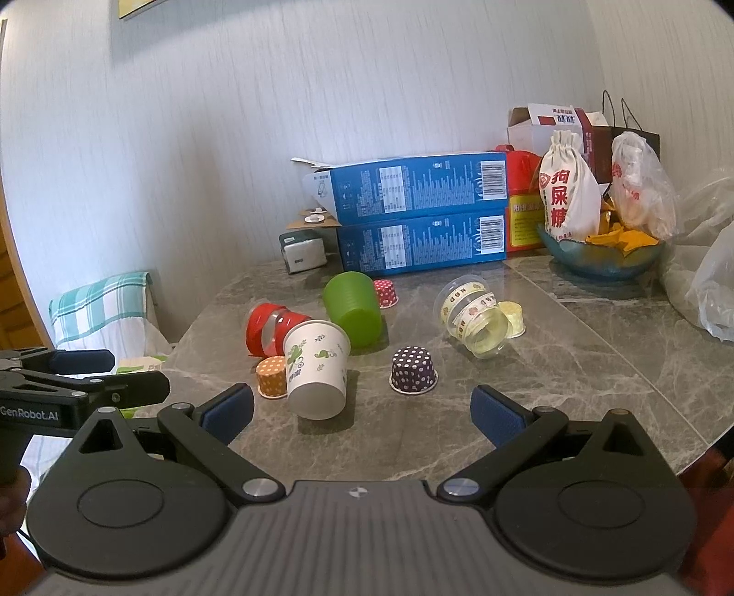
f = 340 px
How far away does the white paper cup near [317, 346] sit from the point where this was shot? [cm] Leave out the unit.
31.3
How far away does the green plastic cup near [350, 295] sit from the point where this was shot? [cm] Leave out the unit.
41.2
The white paper cup near [317, 346] width? [cm] Leave out the unit.
5.5
Looking at the picture, what's the actual width of the green plastic cup near [350, 295]? [cm] Leave out the unit.
6.1
What is the longest dimension of the white paper cup near [317, 346]? [cm] Leave out the unit.
9.7
